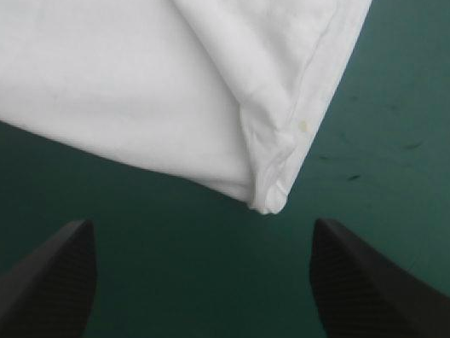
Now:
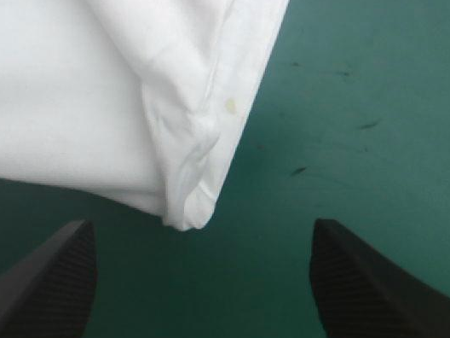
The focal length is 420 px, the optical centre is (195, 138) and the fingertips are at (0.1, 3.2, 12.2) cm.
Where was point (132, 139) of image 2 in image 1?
[232, 145]
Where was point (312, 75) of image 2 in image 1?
[367, 107]
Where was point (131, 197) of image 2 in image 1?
[226, 187]
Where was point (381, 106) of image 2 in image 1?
[422, 132]
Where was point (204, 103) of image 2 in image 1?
[287, 124]
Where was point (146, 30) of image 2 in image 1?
[249, 73]
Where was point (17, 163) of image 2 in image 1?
[150, 157]
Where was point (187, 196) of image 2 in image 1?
[268, 189]
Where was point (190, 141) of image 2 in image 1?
[275, 149]
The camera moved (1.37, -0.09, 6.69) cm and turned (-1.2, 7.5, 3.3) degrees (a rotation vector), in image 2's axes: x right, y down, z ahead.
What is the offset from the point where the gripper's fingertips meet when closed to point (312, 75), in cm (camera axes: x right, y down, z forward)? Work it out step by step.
Match in image 1: (367, 107)
Lens distortion: small
With the camera's turn undone = (367, 107) rotated by (1.2, -7.5, -3.3) degrees = (304, 92)
Shift in y = 92 − 75 = 17 px
Pixels from centre = 92 − 138 = -46 px
Depth = (focal length × move down − pixels from centre × move ahead) ÷ shift = (420 × (-0.09) − (-46) × 6.69) ÷ 17 = (-37.8 − (-307.74)) ÷ 17 = 269.94 ÷ 17 = 15.9 cm
Right of the camera = (x − centre x) × depth ÷ focal length = (312 − 195) × 15.9 ÷ 420 = 4.4 cm
Down from the camera = (y − centre y) × depth ÷ focal length = (75 − 138) × 15.9 ÷ 420 = -2.4 cm
Offset = (right, down, depth) − fingertips = (4.4, -2.4, 15.9) − (0.1, 3.2, 12.2) = (4.3, -5.6, 3.7) cm
Between the fingers? no
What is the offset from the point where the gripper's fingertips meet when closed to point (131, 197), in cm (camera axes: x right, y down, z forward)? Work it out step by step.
Match in image 1: (226, 187)
Lens distortion: small
With the camera's turn undone = (226, 187) rotated by (1.2, -7.5, -3.3) degrees = (173, 178)
Shift in x = 173 − 131 = 42 px
Pixels from centre = 173 − 195 = -22 px
Depth = (focal length × move right − pixels from centre × move ahead) ÷ shift = (420 × 1.37 − (-22) × 6.69) ÷ 42 = (575.4 − (-147.18)) ÷ 42 = 722.58 ÷ 42 = 17.2 cm
Right of the camera = (x − centre x) × depth ÷ focal length = (131 − 195) × 17.2 ÷ 420 = -2.6 cm
Down from the camera = (y − centre y) × depth ÷ focal length = (197 − 138) × 17.2 ÷ 420 = 2.4 cm
Offset = (right, down, depth) − fingertips = (-2.6, 2.4, 17.2) − (0.1, 3.2, 12.2) = (-2.7, -0.8, 5.0) cm
Between the fingers? no
